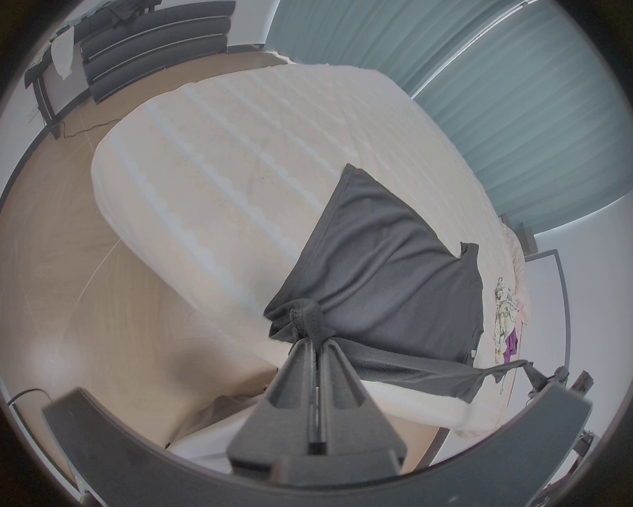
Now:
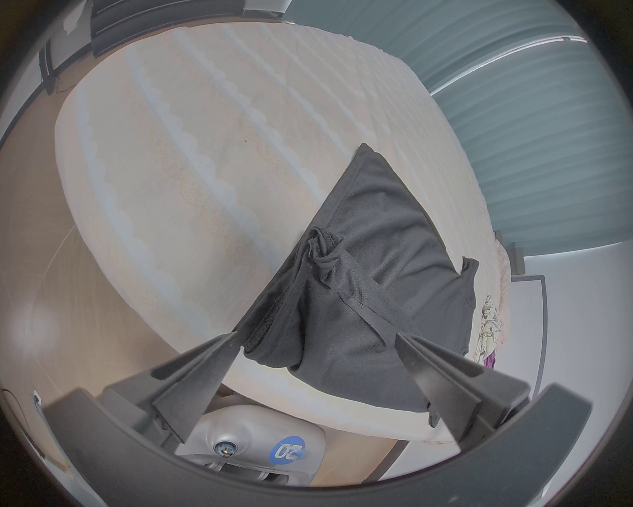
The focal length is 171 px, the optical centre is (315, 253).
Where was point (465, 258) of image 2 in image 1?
[463, 243]
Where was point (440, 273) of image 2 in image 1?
[436, 257]
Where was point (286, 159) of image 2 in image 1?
[292, 186]
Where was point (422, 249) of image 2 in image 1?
[411, 238]
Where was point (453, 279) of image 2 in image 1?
[451, 262]
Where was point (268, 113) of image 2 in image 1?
[274, 155]
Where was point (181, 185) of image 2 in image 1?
[226, 211]
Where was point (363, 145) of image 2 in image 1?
[347, 164]
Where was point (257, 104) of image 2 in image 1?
[265, 149]
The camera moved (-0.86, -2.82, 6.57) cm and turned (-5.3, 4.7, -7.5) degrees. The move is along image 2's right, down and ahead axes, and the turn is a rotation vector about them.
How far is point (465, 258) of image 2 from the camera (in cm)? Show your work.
In image 1: (463, 243)
Lens distortion: too large to triangulate
Depth ~ 38.8 cm
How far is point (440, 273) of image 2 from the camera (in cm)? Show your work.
In image 1: (436, 257)
Lens distortion: too large to triangulate
Depth ~ 28.1 cm
